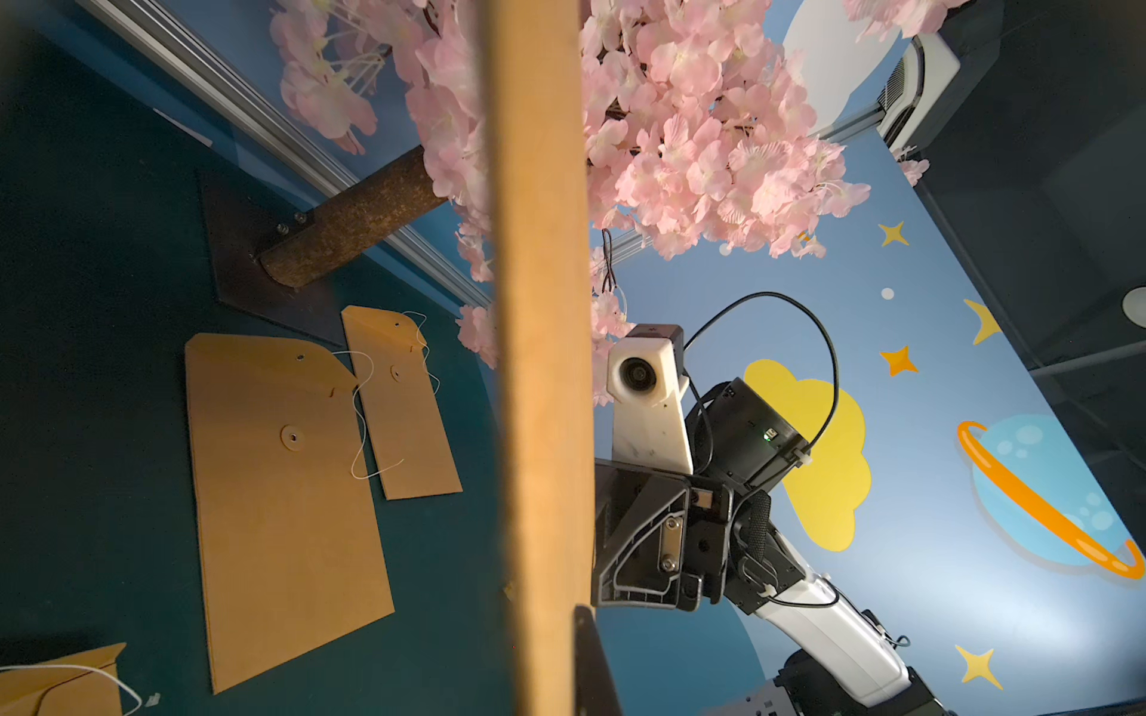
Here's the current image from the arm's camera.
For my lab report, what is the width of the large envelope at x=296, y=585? 6.1 inches
